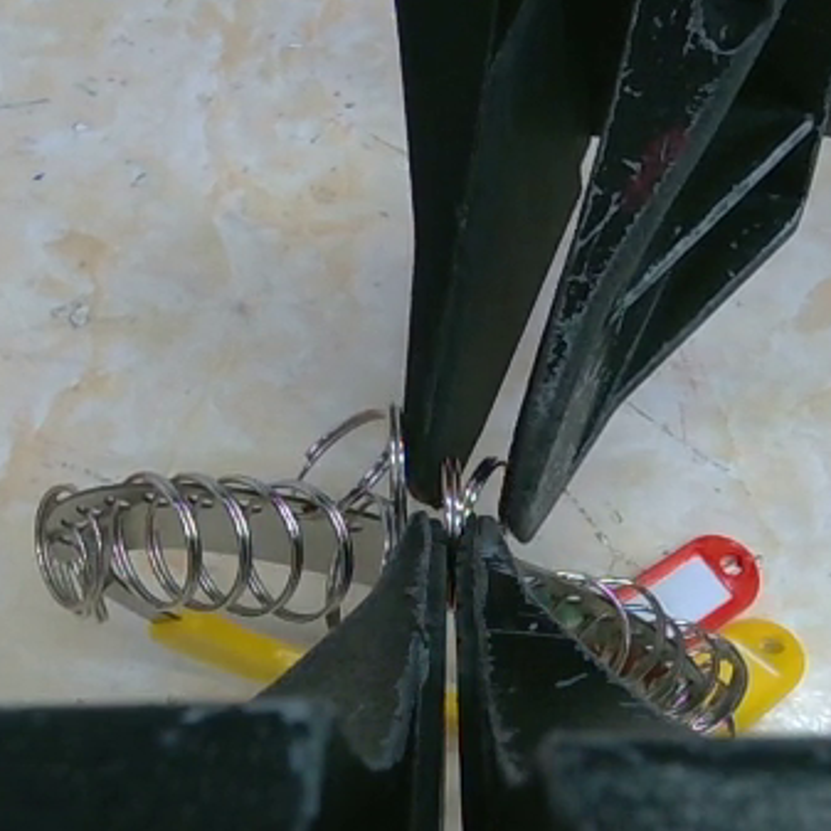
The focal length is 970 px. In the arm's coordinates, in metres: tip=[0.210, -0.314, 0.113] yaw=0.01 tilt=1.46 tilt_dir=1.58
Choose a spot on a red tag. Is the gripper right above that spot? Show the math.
Red tag: at (704, 583)
Going straight down, the gripper lands at: (474, 725)
Error right in the image ≈ 0.059 m
Error up in the image ≈ 0.034 m
Image right, in the arm's axes = (cos(yaw), sin(yaw)) = (cos(0.01), sin(0.01)) = (1.000, 0.010)
Image up, in the arm's axes = (-sin(yaw), cos(yaw)) = (-0.010, 1.000)
Move = error right × image right + error up × image up = 0.059 × (1.000, 0.010) + 0.034 × (-0.010, 1.000) = (0.059, 0.035) m
Goal = tip + move = (0.210, -0.314) + (0.059, 0.035) = (0.269, -0.279) m
Distance to move = √(0.059² + 0.035²) = 0.069 m
Lined up (within 0.02 m)? 0.069 ≥ 0.02, so no
